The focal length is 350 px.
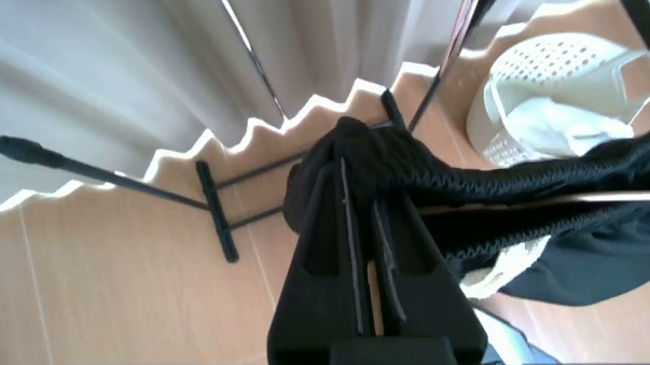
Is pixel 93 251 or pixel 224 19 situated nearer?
pixel 224 19

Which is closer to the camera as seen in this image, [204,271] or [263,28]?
[263,28]

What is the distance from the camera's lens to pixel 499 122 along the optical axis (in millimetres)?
1035

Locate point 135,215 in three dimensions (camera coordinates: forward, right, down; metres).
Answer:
(1.380, -0.740, 0.131)

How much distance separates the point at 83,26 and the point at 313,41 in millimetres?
590

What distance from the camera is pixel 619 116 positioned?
1018mm

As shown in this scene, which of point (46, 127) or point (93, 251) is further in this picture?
point (93, 251)

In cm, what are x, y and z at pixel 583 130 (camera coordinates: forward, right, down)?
(96.9, 71.8, -14.4)

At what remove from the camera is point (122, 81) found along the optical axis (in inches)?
34.53

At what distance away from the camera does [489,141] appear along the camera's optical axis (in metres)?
1.161

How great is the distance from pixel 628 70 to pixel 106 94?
4.882 ft

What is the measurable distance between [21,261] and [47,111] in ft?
2.811

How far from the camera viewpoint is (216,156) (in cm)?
141.2

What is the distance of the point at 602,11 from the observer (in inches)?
54.57

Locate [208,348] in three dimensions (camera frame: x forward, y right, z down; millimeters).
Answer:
(1237, -410, 585)

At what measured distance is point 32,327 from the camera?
1.297m

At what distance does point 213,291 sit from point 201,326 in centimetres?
12.9

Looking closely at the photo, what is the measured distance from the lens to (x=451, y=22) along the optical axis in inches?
45.35

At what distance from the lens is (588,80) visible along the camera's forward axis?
115.0cm

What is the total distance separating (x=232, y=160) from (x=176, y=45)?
2.029ft

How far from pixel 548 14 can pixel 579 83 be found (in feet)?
1.252
